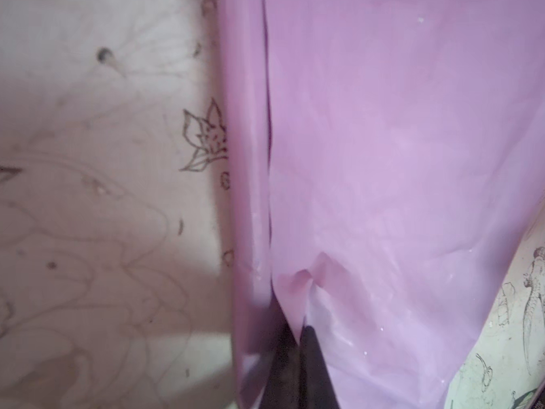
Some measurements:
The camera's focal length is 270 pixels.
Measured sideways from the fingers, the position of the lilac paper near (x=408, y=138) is 0.04 m to the right.
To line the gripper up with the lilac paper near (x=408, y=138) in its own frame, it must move 0.06 m up.
